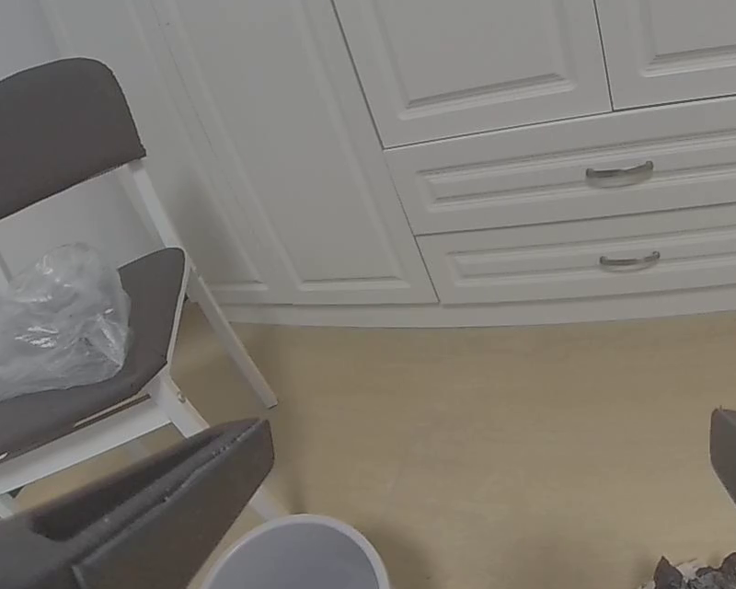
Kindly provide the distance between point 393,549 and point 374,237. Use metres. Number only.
0.563
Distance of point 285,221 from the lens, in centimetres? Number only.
104.4
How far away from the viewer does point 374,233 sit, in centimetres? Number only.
95.8
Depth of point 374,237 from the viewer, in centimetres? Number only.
96.8
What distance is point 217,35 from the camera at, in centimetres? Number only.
80.3
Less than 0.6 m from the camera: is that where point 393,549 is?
No
